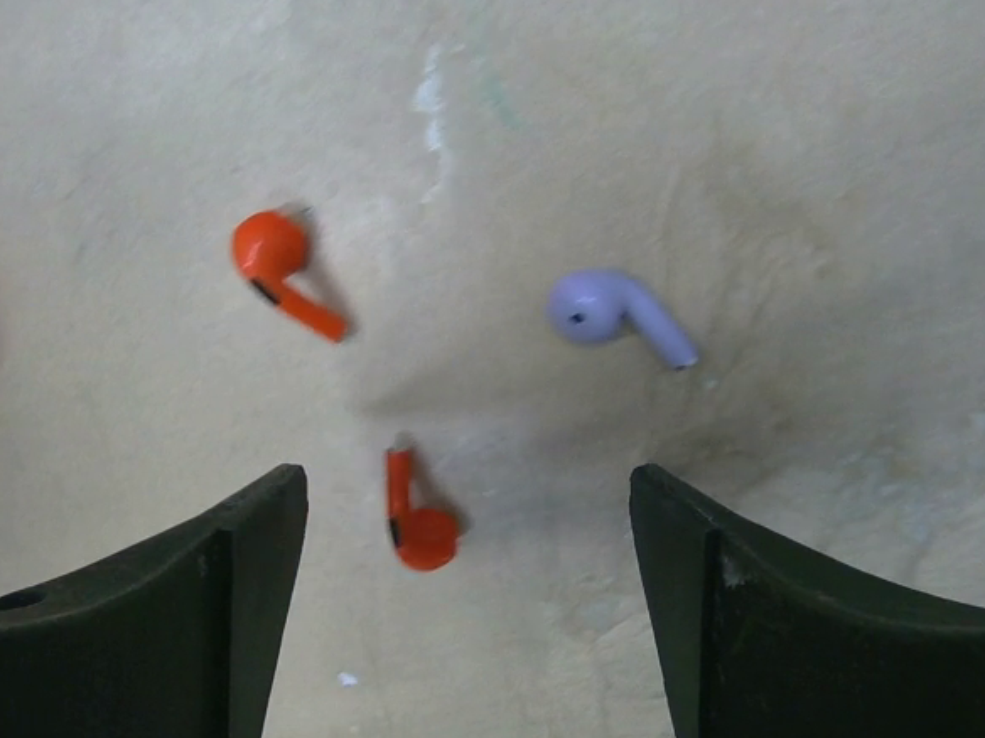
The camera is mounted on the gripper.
Measuring each object's horizontal distance from the right edge of the image, which is closer, the lilac earbud seen at 591,300 or the red-orange earbud seen at 425,531?
the lilac earbud
From the camera's viewpoint, should the red-orange earbud seen at 425,531 be moved right or left to close the sideways gap to the lilac earbud seen at 591,300?
right
